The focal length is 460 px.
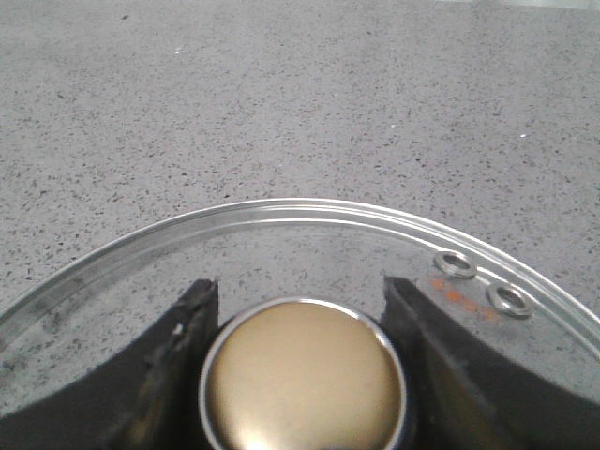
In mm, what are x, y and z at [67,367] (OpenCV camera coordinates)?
(-89, 61, 178)

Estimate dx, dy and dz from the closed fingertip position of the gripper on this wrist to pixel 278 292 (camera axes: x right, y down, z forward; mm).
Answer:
(-9, 4, 81)

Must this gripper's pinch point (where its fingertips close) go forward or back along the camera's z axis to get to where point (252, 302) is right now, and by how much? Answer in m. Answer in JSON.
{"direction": "forward", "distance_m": 0.076}

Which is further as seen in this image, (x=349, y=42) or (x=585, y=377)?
(x=349, y=42)

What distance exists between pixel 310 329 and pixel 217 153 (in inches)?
6.99

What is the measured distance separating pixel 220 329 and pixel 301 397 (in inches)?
1.21

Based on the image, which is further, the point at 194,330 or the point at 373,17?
the point at 373,17

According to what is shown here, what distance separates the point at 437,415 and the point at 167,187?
19.9 centimetres

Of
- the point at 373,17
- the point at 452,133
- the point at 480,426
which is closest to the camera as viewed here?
the point at 480,426

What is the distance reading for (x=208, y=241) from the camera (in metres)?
0.22

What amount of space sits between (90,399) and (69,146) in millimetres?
253

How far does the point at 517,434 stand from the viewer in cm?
5.4

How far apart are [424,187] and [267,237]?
8.7 cm

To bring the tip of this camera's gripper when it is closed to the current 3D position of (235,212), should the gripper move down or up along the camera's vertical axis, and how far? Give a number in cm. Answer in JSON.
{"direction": "up", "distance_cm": 3.0}

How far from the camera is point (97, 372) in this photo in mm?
72

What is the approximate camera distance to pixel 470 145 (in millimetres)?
265

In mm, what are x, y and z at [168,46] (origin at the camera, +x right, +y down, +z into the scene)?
(-108, -131, 380)

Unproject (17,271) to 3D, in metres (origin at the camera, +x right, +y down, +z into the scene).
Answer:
(-0.128, 0.029, 0.211)

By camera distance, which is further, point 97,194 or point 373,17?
point 373,17

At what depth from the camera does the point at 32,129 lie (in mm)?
297

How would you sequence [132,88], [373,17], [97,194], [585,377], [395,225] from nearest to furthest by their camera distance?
[585,377], [395,225], [97,194], [132,88], [373,17]

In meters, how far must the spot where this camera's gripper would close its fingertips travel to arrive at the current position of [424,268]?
0.10

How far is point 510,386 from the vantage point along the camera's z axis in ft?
0.22

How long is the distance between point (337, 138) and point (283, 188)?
54mm

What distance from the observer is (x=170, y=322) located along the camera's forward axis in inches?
3.51

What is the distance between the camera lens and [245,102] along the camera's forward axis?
31.0 cm

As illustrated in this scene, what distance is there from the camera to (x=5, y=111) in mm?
316
